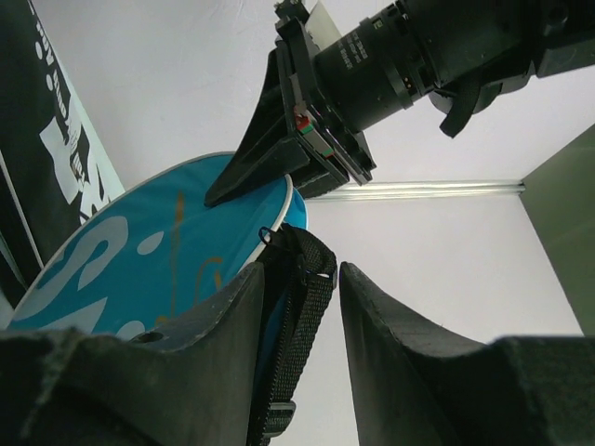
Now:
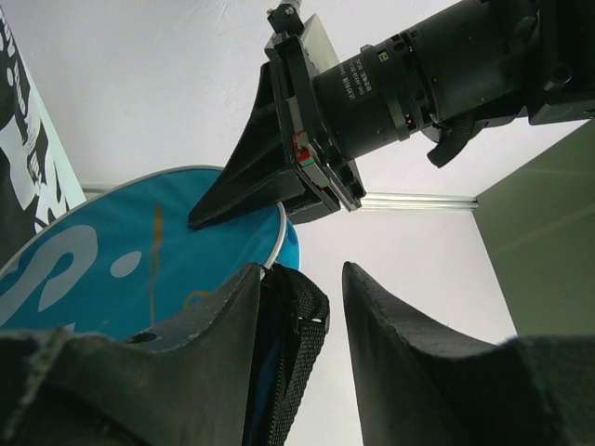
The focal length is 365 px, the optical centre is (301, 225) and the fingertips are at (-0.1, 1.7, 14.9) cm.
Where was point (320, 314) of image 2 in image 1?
[328, 269]
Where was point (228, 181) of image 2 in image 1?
[240, 161]
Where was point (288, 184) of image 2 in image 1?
[292, 154]
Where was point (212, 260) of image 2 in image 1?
[223, 228]
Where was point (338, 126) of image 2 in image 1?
[340, 98]
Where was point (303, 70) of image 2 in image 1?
[303, 48]
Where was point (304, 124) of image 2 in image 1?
[303, 94]
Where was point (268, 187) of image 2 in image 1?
[273, 157]
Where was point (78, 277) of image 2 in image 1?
[111, 258]
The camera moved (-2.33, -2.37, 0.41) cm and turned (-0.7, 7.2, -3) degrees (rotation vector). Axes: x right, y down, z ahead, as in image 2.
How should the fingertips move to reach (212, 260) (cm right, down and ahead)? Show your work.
Match in image 1: (223, 228)
Lens distortion: small
With the camera's turn undone = (223, 228) rotated by (0.7, -7.2, 3) degrees = (174, 218)
Parallax in y = 218 − 260 = -42 px
Pixels from centre = 218 − 225 = -7 px
Depth = (focal length × move down − pixels from centre × move ahead) ÷ parallax = (365 × (-2.37) − (-7) × 0.41) ÷ (-42) = (-865.05 − (-2.87)) ÷ (-42) = -862.18 ÷ (-42) = 20.5 cm
Right of the camera = (x − centre x) × depth ÷ focal length = (212 − 301) × 20.5 ÷ 365 = -5.0 cm
Down from the camera = (y − centre y) × depth ÷ focal length = (260 − 225) × 20.5 ÷ 365 = 2.0 cm
Offset = (right, down, depth) − fingertips = (-5.0, 2.0, 20.5) − (-0.1, 1.7, 14.9) = (-4.9, 0.3, 5.6) cm
Would closing now pinch that exact spot? no
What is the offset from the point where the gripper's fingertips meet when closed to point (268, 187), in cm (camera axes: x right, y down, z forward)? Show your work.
Match in image 1: (273, 157)
Lens distortion: small
With the camera's turn undone = (273, 157) rotated by (0.7, -7.2, 3) degrees = (230, 149)
Parallax in x = 230 − 268 = -38 px
Pixels from centre = 230 − 301 = -71 px
Depth = (focal length × move right − pixels from centre × move ahead) ÷ parallax = (365 × (-2.33) − (-71) × 0.41) ÷ (-38) = (-850.45 − (-29.11)) ÷ (-38) = -821.34 ÷ (-38) = 21.6 cm
Right of the camera = (x − centre x) × depth ÷ focal length = (268 − 301) × 21.6 ÷ 365 = -2.0 cm
Down from the camera = (y − centre y) × depth ÷ focal length = (187 − 225) × 21.6 ÷ 365 = -2.2 cm
Offset = (right, down, depth) − fingertips = (-2.0, -2.2, 21.6) − (-0.1, 1.7, 14.9) = (-1.9, -3.9, 6.7) cm
Would closing now pinch that exact spot? no
